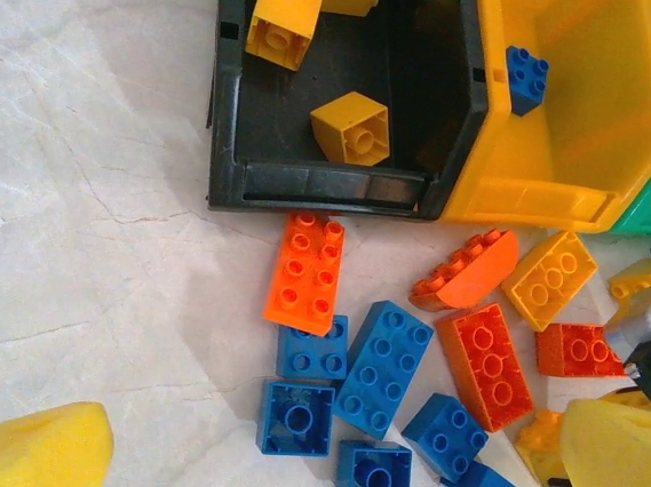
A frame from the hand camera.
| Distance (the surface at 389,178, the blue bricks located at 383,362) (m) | 0.093 |
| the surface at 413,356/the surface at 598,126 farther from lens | surface at 598,126 |
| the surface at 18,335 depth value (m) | 0.198 |
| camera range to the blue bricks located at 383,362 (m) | 0.228 |
